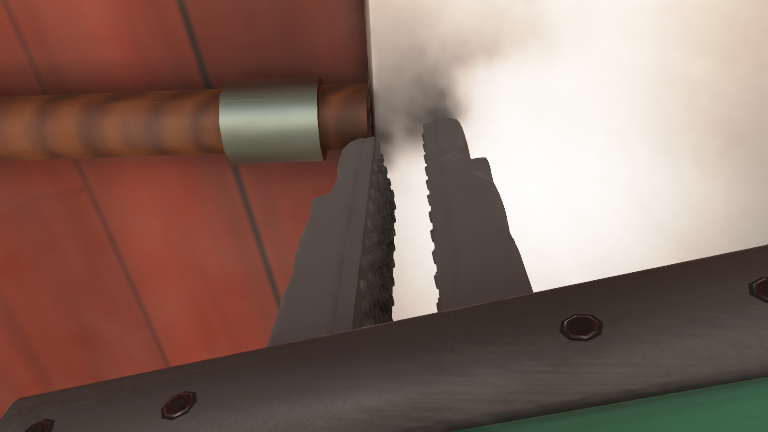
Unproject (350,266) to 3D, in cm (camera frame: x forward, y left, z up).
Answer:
(11.5, 0.7, -1.0)

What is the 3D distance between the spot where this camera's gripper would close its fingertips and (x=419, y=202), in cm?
2.6

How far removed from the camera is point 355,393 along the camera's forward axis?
68 millimetres

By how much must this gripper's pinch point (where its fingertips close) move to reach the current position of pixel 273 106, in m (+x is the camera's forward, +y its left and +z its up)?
(-0.005, 0.042, 0.017)

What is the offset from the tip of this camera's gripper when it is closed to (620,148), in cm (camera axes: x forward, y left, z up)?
(0.9, -7.1, 0.6)

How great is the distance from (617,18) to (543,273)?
91mm

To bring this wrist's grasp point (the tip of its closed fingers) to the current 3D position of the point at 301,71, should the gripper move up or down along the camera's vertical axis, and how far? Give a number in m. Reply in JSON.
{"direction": "up", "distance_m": 0.033}

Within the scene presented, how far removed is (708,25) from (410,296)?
133mm

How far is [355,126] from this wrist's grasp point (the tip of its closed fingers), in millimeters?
20

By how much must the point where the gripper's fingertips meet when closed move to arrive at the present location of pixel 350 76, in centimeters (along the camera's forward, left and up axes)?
(1.4, 1.9, 3.1)

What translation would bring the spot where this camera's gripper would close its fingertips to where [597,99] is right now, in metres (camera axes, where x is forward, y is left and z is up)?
(0.002, -0.061, 0.021)

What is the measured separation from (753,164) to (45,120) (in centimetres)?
23.0

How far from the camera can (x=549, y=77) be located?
18.5 centimetres

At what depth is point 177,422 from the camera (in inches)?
2.82

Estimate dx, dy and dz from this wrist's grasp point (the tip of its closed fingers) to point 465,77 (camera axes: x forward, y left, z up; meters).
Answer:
(0.002, -0.018, 0.028)

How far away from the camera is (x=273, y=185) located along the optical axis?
219 millimetres

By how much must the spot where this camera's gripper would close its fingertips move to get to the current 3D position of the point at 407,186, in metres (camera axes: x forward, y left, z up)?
(0.020, -0.001, -0.006)

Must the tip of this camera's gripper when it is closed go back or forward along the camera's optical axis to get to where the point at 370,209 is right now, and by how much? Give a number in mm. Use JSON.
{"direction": "back", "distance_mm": 44}

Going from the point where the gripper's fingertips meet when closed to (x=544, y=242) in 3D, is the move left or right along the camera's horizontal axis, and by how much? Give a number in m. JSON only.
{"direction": "right", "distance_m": 0.050}

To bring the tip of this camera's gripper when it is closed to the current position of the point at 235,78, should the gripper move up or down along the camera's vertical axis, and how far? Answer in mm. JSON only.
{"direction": "up", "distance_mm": 31}
